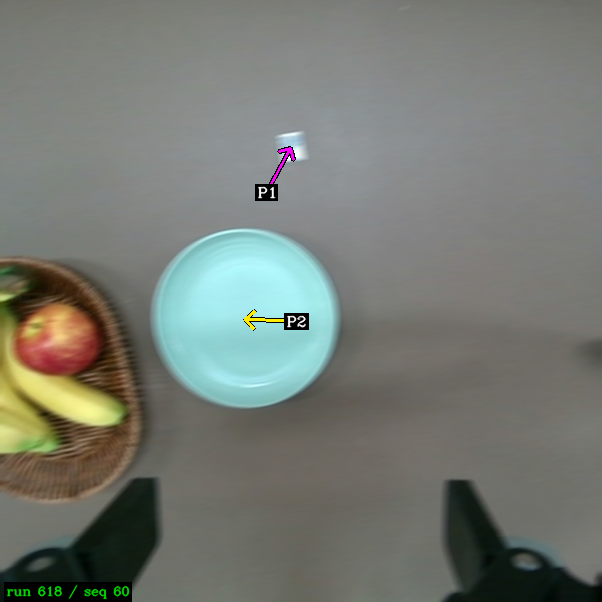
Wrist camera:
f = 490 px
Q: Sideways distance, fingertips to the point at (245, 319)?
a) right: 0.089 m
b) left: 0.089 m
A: b
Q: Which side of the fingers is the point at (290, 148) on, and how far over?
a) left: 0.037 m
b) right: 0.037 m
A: a
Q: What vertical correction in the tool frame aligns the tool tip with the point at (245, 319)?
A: up: 0.015 m
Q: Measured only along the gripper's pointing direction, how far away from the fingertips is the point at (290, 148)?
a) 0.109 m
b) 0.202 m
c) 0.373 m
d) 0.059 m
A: c
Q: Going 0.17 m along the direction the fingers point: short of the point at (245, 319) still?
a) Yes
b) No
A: a
